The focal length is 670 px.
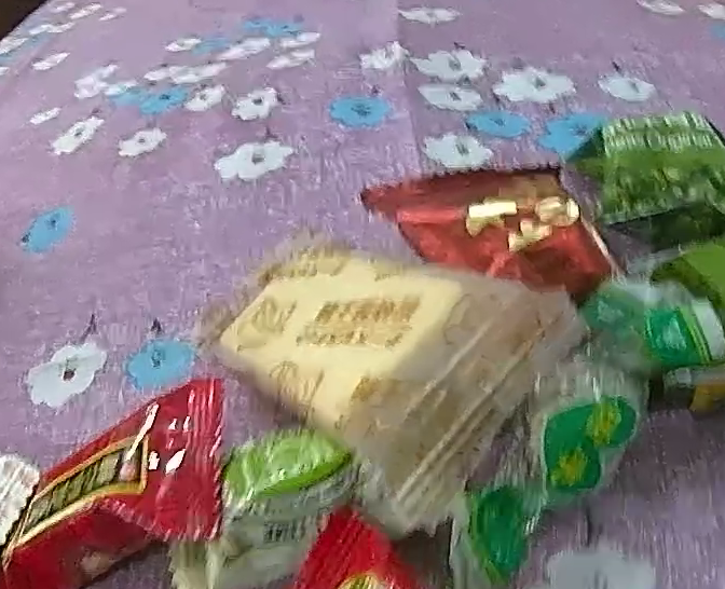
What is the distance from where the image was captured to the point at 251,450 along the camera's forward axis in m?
0.119

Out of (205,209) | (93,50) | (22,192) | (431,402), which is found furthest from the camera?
(93,50)

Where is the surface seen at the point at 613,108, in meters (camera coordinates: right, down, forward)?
(0.083, -0.069, 0.215)

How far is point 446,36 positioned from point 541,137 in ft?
0.313

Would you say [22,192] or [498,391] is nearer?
[498,391]

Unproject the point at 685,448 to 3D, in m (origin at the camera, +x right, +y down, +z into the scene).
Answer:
(0.065, 0.030, 0.120)

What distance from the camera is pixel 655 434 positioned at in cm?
12.4

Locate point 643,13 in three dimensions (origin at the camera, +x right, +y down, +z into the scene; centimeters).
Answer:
(12.3, -14.3, 28.1)

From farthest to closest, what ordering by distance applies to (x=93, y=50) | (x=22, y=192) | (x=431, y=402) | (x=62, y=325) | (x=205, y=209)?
(x=93, y=50)
(x=22, y=192)
(x=205, y=209)
(x=62, y=325)
(x=431, y=402)

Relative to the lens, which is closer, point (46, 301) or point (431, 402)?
point (431, 402)

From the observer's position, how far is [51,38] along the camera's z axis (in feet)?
1.450

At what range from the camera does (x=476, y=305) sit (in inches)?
4.49

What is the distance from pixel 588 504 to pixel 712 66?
206mm

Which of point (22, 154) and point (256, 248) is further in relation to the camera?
point (22, 154)

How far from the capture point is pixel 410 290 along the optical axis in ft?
0.412

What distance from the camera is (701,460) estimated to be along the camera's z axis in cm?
11.7

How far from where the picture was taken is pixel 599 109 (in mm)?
215

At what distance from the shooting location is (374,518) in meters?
0.110

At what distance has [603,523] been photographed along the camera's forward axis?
0.113m

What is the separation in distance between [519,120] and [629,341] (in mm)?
124

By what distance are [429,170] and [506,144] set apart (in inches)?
1.09

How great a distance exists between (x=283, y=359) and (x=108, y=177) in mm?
157
